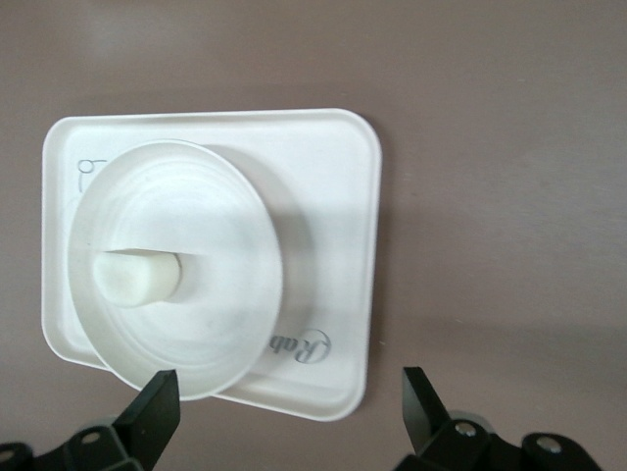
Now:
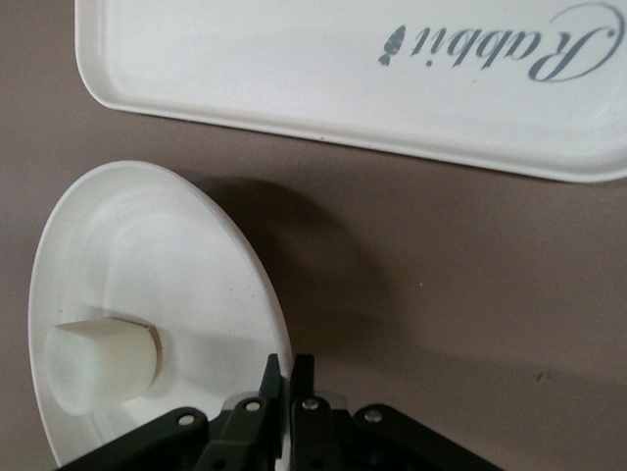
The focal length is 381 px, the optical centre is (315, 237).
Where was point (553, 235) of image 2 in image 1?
[322, 438]
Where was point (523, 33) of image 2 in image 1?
[289, 339]
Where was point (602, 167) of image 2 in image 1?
[333, 407]
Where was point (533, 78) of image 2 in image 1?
[297, 360]
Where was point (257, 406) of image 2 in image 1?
on the gripper
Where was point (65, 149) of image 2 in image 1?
[33, 374]
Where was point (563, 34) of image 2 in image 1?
[306, 341]
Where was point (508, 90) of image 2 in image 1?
[288, 365]
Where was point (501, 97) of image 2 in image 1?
[285, 368]
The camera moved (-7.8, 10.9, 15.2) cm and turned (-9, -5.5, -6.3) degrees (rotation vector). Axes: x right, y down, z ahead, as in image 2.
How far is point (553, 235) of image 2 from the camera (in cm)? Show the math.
Match in image 1: (322, 438)
Lens distortion: small
Corrected for the turn = (322, 438) rotated by (9, 5.5, 6.3) degrees = (339, 369)
Disparity in x = 339 - 553 = -214 px
Pixels from centre = 339 - 315 = 24 px
Depth = (focal length * move right - pixels from centre * move ahead) / disparity = (381 * (-7.8) - 24 * 15.2) / (-214) = (-2971.8 - 364.8) / (-214) = -3336.6 / (-214) = 15.6 cm
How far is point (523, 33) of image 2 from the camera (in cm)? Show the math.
Match in image 1: (289, 339)
Lens distortion: small
Corrected for the turn = (289, 339) rotated by (9, 5.5, 6.3) degrees = (318, 275)
Disparity in y = 275 - 33 = 242 px
Pixels from centre = 275 - 237 = 38 px
Depth = (focal length * move down - pixels from centre * move ahead) / disparity = (381 * 10.9 - 38 * 15.2) / 242 = (4152.9 - 577.6) / 242 = 3575.3 / 242 = 14.8 cm
